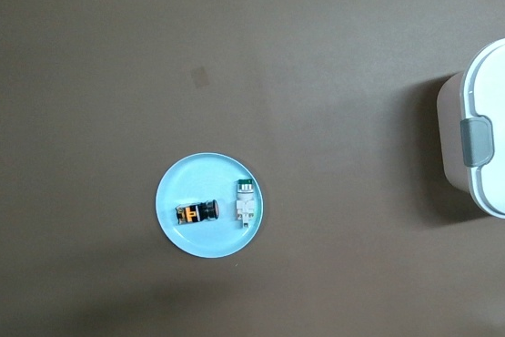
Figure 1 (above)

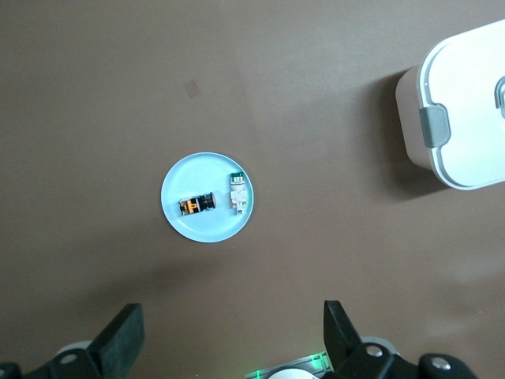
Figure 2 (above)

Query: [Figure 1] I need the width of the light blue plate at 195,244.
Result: 186 millimetres
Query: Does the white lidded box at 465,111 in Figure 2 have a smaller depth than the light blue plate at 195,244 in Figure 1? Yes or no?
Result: Yes
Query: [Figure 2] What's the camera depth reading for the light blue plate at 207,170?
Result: 617 millimetres
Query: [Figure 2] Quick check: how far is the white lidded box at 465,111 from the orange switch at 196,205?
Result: 488 millimetres
